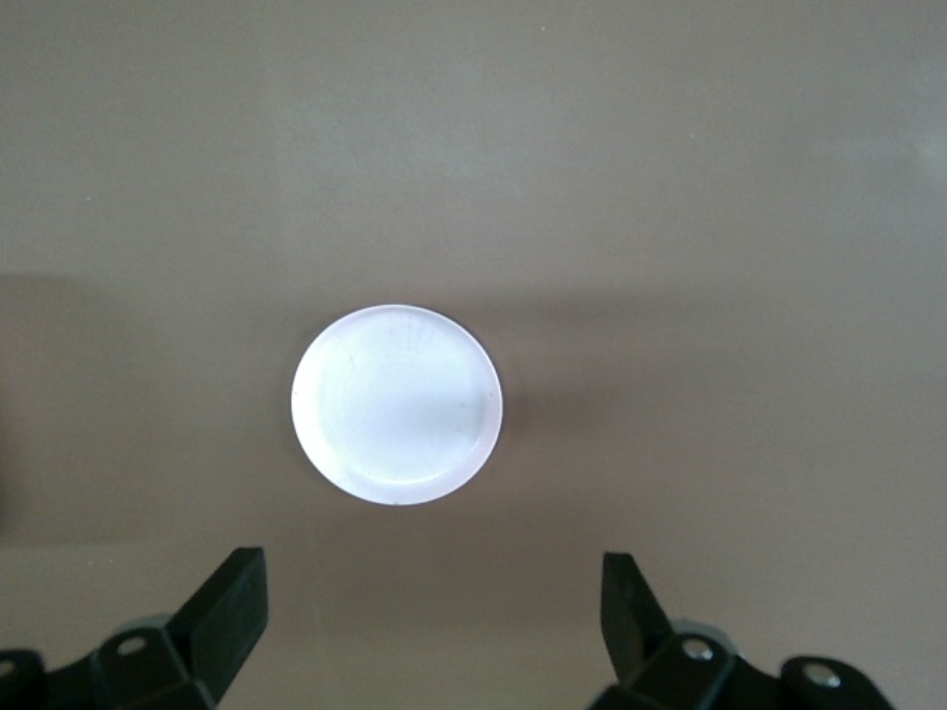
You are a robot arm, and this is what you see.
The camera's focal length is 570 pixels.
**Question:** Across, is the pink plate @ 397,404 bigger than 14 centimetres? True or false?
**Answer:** True

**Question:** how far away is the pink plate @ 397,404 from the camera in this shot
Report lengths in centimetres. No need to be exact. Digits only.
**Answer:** 52

